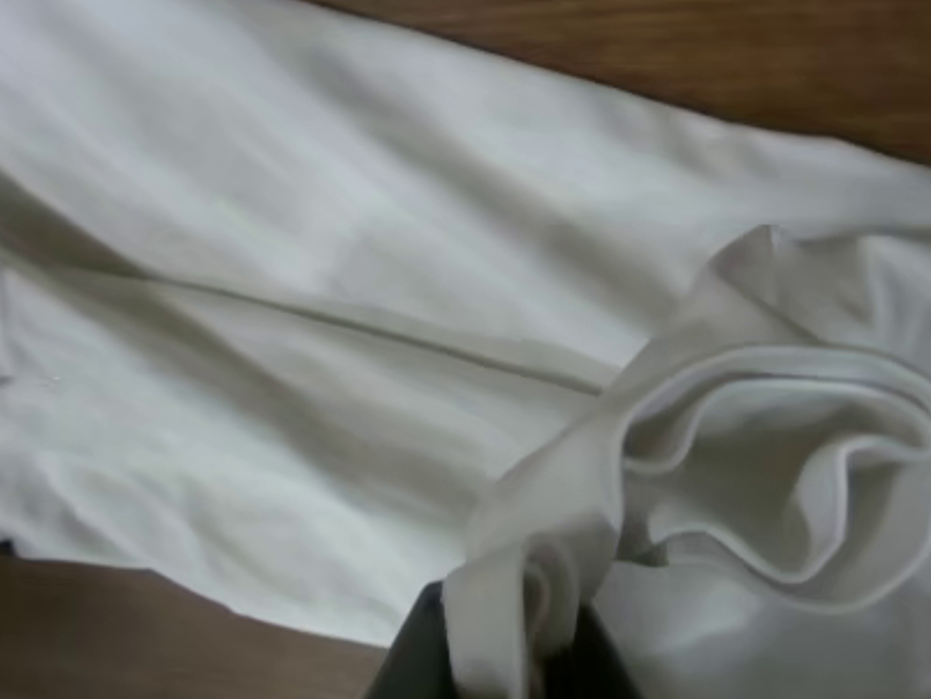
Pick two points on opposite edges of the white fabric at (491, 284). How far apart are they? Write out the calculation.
Actual size ≈ 14.6 cm
Opposite edges: (415, 592), (545, 71)
Size in the image = √((545 − 415)² + (592 − 71)²) = 537 px
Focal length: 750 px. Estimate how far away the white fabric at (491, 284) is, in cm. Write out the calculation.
Depth = focal length × actual size / size in the image = 750 × 14.6 / 537 = 20.4 cm
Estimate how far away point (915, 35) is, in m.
0.155
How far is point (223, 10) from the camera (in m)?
0.195
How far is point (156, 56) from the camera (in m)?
0.203
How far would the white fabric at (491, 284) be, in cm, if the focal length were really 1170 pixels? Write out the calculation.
Depth = focal length × actual size / size in the image = 1170 × 14.6 / 537 = 31.8 cm
